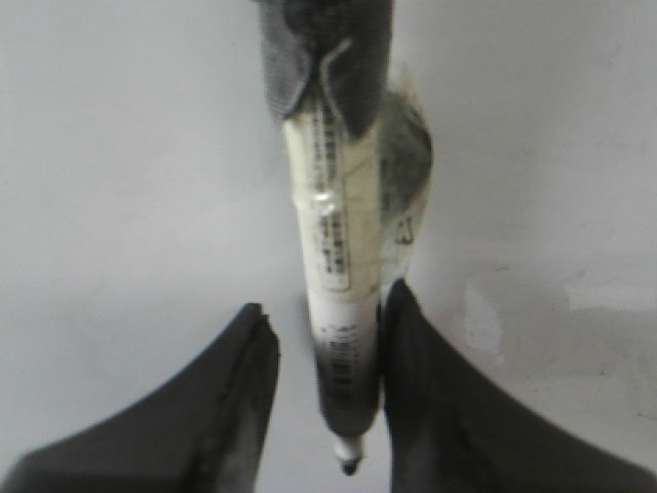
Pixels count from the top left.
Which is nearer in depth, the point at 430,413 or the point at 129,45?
The point at 430,413.
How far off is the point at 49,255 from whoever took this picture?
12.9 cm.
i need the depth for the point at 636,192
11.2 cm.
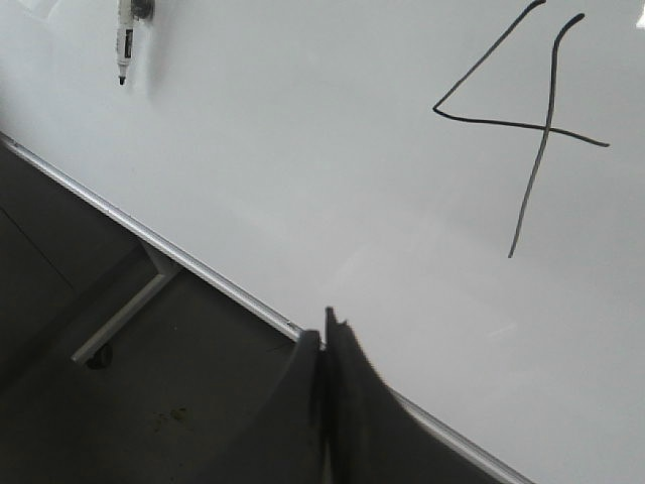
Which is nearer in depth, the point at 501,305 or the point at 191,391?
The point at 501,305.
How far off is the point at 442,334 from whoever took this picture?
40.9 cm.
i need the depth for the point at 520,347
37.5 cm.
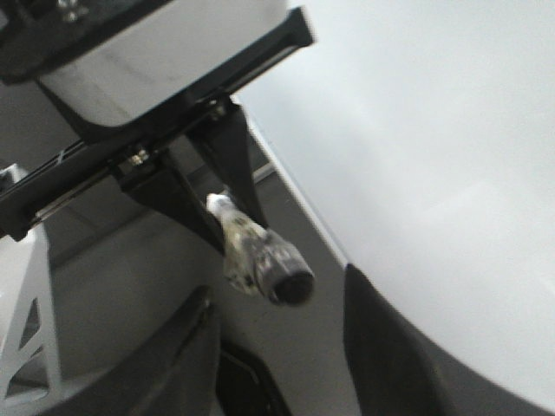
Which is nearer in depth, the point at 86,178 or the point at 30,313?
The point at 86,178.
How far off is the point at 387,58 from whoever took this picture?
34.5 cm.
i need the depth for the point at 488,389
6.6 cm.
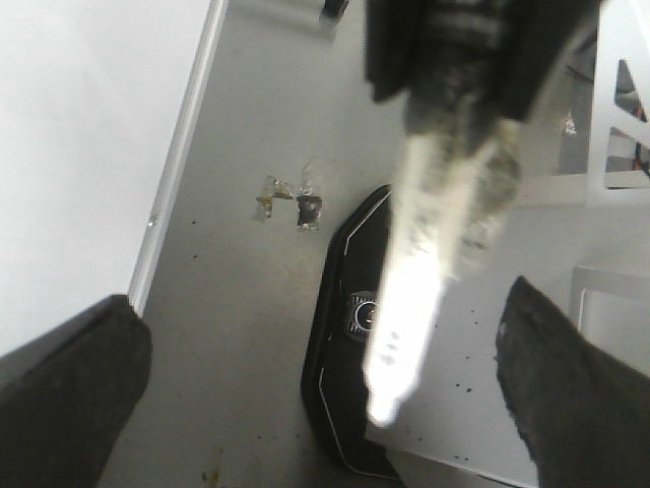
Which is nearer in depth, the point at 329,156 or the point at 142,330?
The point at 142,330.
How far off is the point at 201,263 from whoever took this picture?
101.7 cm.
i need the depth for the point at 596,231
50.6 cm.
